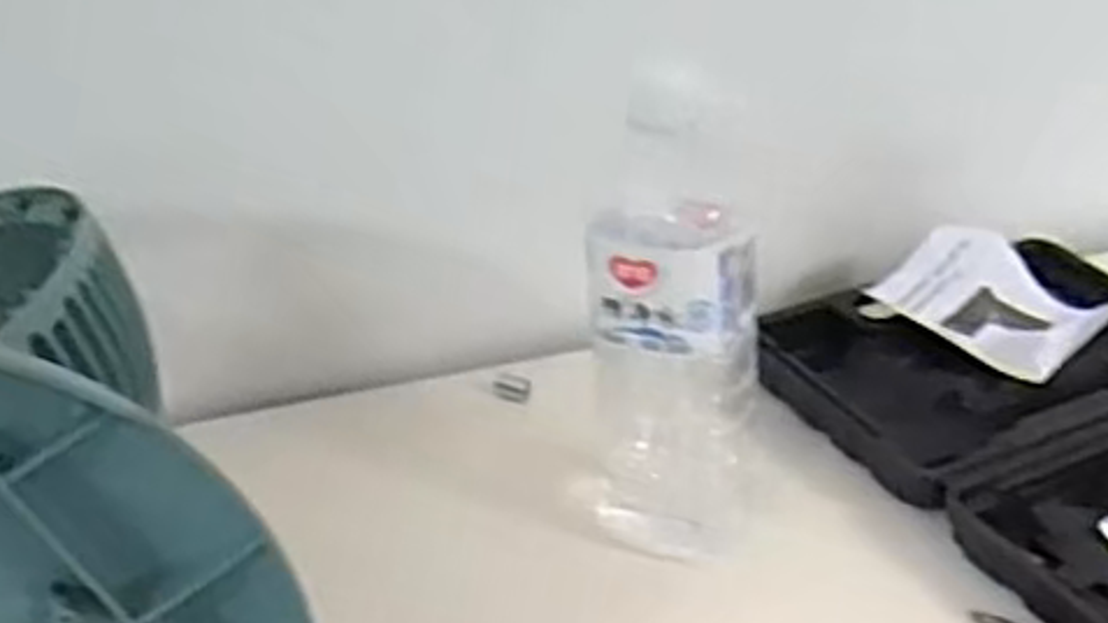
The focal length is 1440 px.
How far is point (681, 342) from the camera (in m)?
0.575
